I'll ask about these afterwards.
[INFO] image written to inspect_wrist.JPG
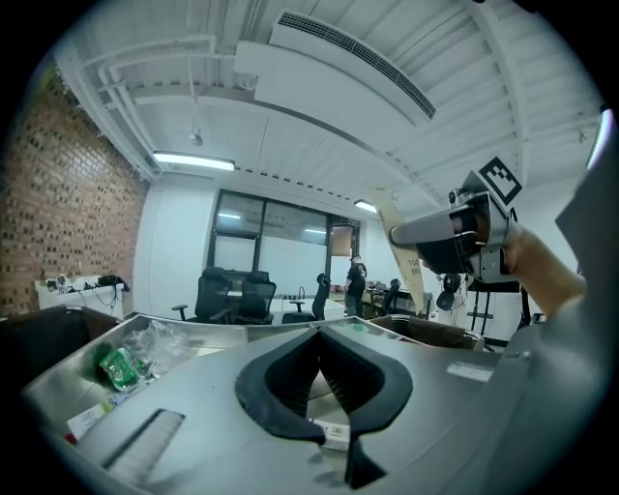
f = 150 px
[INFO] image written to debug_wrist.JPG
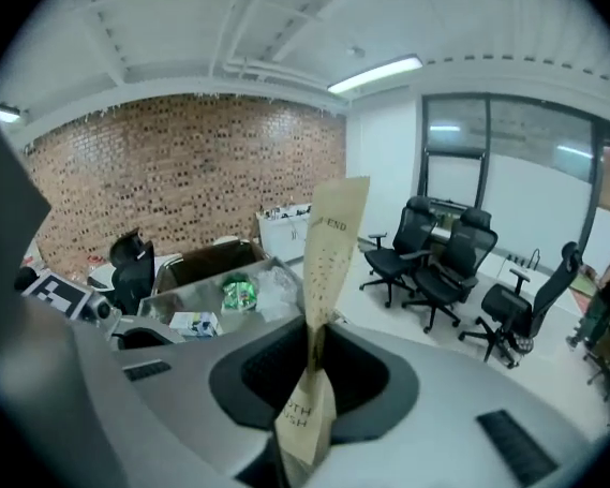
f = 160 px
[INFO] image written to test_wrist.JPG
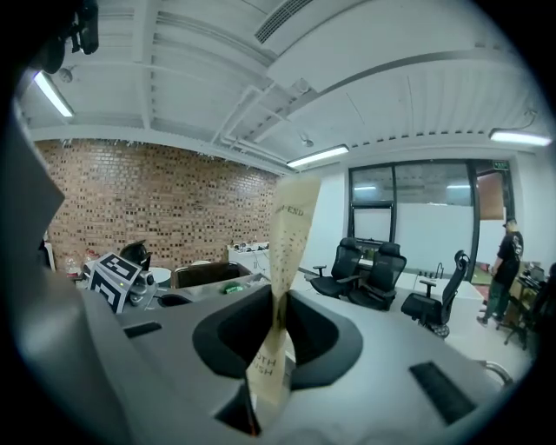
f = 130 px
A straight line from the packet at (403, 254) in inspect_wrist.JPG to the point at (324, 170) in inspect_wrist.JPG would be 8.0 feet long.
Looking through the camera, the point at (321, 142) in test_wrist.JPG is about 7.2 feet away.
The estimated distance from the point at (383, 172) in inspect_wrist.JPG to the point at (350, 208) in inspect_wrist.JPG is 4.2 feet.
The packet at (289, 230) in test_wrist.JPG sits 0.3 feet from the camera.
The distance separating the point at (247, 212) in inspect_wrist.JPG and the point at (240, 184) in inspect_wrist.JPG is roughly 1.8 feet.
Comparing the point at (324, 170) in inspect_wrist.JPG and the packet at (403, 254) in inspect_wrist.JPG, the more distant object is the point at (324, 170) in inspect_wrist.JPG.
